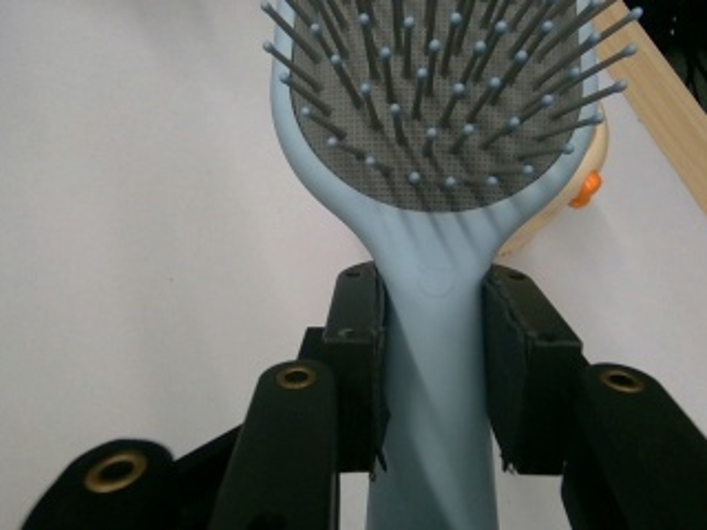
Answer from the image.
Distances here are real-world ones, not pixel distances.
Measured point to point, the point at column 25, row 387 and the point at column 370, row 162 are 24.7 cm apart.
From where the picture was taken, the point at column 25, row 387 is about 25.3 cm away.
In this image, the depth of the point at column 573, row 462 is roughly 6.5 cm.
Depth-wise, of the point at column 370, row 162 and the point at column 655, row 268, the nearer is the point at column 370, row 162.
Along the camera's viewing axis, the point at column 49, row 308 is 26.9 cm out.
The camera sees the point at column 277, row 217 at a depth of 30.3 cm.
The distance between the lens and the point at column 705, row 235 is 33.9 cm.
